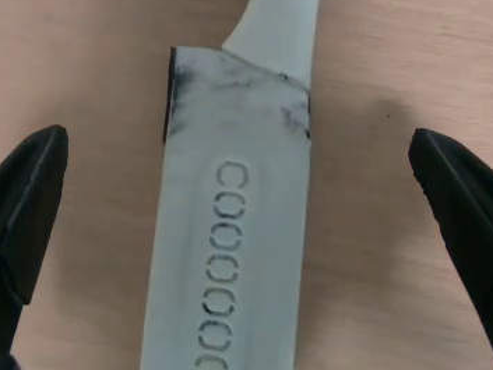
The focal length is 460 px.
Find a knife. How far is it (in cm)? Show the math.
Pixel: (236, 152)
Edge pixels: (163, 138), (311, 153)
Apparent size = √((311 - 163)² + (153 - 138)²) = 149 px
Physical size ≈ 4.1 cm
Distance = focal length × physical size / apparent size = 460 × 4.1 / 149 = 12.7 cm
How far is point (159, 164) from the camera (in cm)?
13.9
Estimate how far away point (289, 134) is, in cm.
12.7
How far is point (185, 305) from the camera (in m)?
0.12
